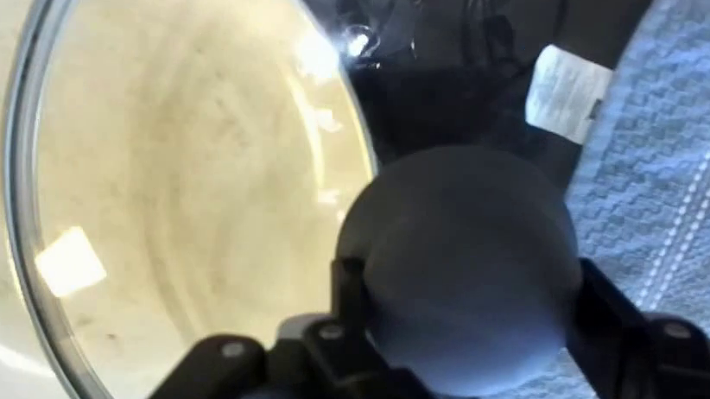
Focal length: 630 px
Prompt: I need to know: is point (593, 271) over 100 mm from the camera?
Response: yep

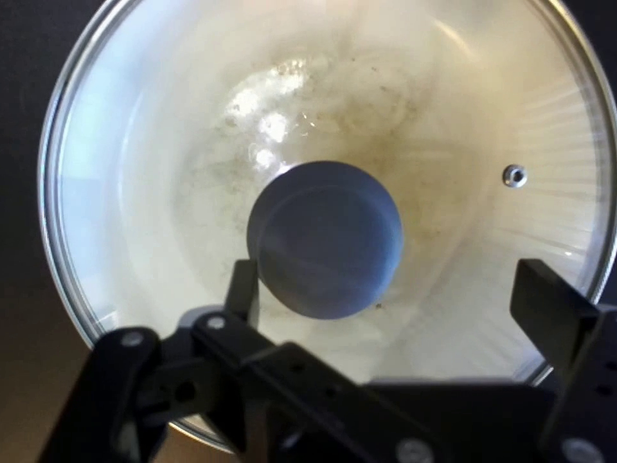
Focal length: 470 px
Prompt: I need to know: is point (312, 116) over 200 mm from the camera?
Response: yep

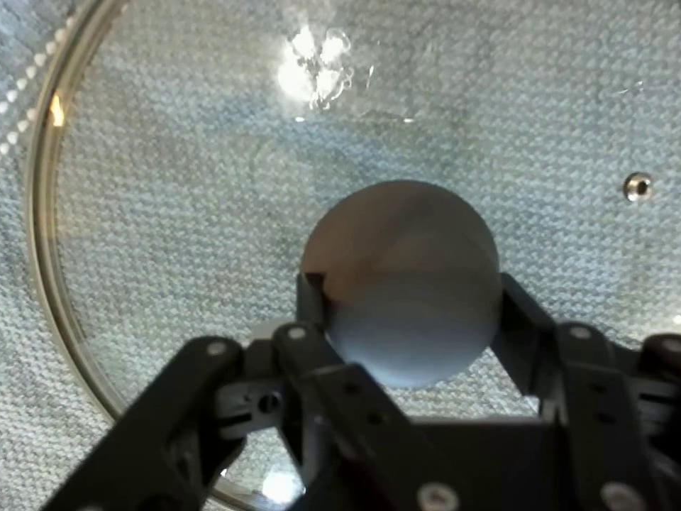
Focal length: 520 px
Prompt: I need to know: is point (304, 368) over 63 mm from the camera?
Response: yep

